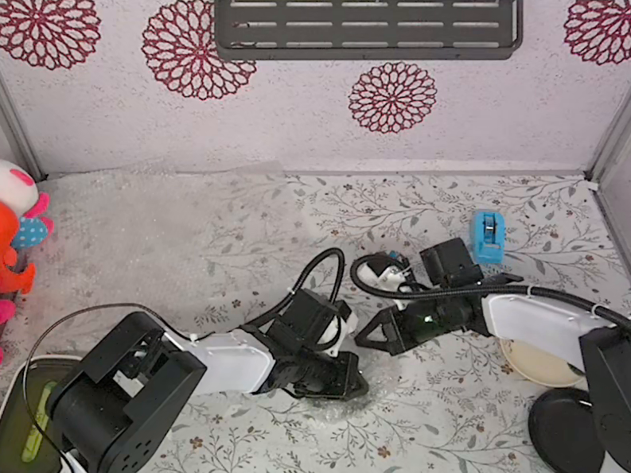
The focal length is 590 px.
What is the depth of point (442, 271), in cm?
80.1
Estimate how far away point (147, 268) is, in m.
1.086
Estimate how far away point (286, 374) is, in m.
0.745
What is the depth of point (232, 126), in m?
1.195
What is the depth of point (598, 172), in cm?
126.0
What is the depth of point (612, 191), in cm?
125.5
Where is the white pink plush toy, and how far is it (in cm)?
(3, 180), 96.1 cm
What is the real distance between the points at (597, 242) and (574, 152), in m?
0.225
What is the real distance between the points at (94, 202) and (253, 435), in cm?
58.5
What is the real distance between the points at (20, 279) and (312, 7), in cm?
68.2
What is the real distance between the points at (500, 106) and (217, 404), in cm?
77.6
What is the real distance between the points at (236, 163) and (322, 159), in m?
0.183
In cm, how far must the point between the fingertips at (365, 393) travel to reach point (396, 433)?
7.5
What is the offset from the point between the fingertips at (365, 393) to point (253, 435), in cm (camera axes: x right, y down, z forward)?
-17.3, 5.6, -2.7
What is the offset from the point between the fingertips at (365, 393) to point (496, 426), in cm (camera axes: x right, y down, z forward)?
19.9, 4.7, -1.7
